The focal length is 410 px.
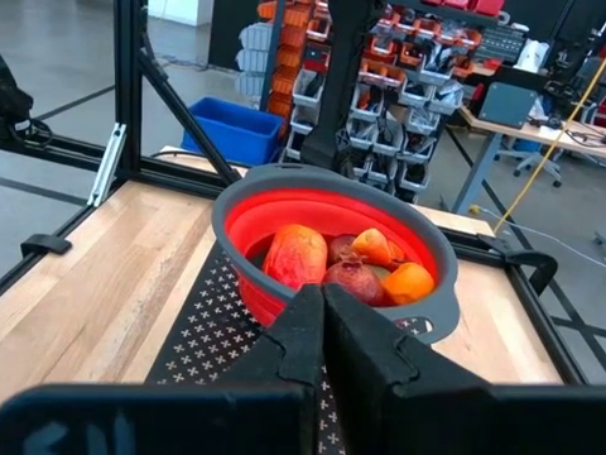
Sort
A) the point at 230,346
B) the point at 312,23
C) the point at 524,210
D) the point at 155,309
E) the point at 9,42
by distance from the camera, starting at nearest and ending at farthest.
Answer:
1. the point at 230,346
2. the point at 155,309
3. the point at 312,23
4. the point at 524,210
5. the point at 9,42

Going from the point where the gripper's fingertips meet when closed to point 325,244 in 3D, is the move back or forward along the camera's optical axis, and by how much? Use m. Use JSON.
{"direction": "forward", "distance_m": 0.248}

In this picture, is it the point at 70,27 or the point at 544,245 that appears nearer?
the point at 544,245

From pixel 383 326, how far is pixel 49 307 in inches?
20.06

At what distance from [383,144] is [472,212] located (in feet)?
3.815

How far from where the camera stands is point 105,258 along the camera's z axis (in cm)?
56.3

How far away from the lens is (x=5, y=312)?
1.469ft

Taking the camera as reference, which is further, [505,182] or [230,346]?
[505,182]

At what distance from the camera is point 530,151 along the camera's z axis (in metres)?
4.445

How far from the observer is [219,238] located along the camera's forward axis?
28.8 cm

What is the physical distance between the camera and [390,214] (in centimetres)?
40.7

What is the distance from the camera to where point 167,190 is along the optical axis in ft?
2.486

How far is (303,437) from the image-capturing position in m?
0.037

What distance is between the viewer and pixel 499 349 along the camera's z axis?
585 mm

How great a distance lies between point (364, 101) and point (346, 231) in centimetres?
198.3

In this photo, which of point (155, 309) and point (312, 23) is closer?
point (155, 309)

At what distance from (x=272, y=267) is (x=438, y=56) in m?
2.171

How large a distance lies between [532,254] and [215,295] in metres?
0.635

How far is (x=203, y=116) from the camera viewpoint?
258.0 cm

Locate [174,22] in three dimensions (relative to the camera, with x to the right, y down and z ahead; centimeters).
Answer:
(-176.3, -281.2, 551.1)

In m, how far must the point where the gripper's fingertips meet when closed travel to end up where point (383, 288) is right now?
0.201

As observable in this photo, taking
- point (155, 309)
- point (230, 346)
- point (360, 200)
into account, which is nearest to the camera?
point (230, 346)

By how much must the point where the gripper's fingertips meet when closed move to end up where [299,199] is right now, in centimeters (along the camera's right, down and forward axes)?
(-0.8, -4.8, 30.8)

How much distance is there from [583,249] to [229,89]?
11.353 feet

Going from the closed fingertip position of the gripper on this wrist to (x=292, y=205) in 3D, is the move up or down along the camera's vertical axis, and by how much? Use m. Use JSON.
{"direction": "up", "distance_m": 0.042}

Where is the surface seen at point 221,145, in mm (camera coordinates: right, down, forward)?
(-484, -480, 2399)

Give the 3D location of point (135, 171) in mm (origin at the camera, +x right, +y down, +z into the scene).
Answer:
(-316, -106, 755)
